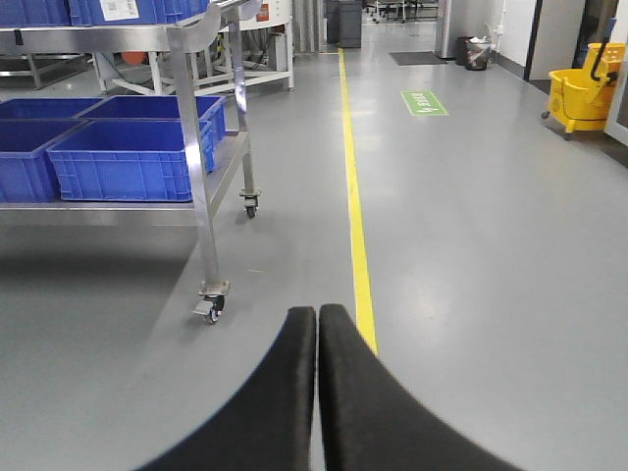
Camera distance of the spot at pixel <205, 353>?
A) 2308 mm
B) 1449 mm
B
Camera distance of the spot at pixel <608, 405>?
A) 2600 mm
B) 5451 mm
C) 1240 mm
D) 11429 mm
C
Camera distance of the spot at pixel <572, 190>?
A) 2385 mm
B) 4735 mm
A
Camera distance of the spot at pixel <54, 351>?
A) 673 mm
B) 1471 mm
B
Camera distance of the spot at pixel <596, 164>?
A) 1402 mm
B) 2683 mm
B
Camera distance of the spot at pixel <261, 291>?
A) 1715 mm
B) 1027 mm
A
